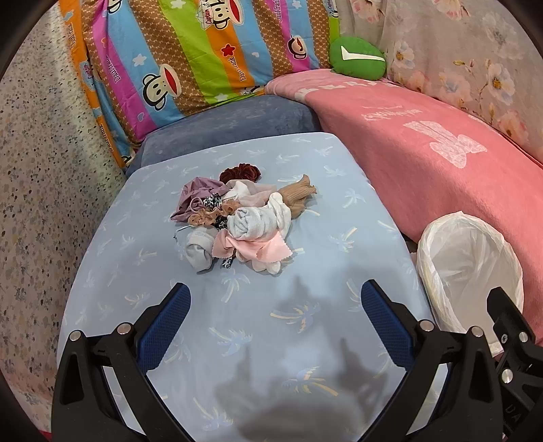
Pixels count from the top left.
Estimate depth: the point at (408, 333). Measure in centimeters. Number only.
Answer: 6
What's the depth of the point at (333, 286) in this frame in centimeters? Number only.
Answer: 25
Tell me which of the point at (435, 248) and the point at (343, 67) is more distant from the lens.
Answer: point at (343, 67)
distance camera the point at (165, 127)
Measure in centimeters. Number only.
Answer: 83
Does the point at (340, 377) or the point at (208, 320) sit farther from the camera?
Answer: point at (208, 320)
